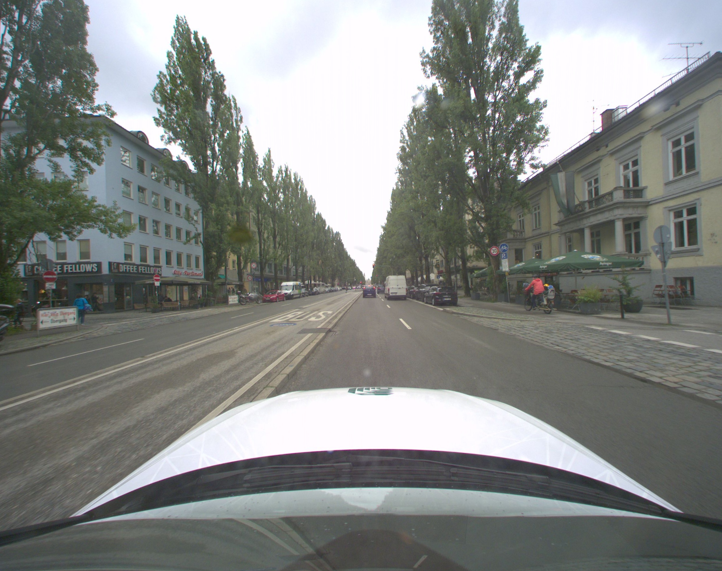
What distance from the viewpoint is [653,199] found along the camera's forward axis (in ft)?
48.5

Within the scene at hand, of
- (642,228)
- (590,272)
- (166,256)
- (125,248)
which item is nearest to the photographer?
(642,228)

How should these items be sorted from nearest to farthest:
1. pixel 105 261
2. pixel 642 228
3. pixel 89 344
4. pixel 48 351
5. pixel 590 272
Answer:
1. pixel 48 351
2. pixel 89 344
3. pixel 642 228
4. pixel 590 272
5. pixel 105 261

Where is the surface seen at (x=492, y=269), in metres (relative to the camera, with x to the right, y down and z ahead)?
(10.13, -1.17, 20.58)

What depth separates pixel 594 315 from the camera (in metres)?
10.7

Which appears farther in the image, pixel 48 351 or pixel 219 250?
pixel 219 250

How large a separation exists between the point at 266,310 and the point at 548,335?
57.6ft

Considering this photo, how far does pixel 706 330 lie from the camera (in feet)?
22.9

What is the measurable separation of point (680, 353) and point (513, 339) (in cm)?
298

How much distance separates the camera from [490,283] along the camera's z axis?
20678 millimetres

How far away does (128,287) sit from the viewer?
1035 inches

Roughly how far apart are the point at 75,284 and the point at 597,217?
40197 millimetres

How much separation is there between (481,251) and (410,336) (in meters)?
15.8

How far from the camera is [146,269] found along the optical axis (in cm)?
2759

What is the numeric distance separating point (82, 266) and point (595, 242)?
4108cm

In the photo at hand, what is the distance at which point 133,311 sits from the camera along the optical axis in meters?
25.3

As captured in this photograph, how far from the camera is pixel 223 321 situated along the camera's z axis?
46.6ft

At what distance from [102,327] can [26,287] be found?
3.98 m

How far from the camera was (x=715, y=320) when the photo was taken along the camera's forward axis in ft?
27.7

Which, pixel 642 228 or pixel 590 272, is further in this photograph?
pixel 590 272

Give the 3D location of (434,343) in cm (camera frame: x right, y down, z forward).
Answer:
(191, 148, 695)

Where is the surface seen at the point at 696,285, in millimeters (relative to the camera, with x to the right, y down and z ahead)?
(16462, 16, 12885)

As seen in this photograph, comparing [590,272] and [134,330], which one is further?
[590,272]
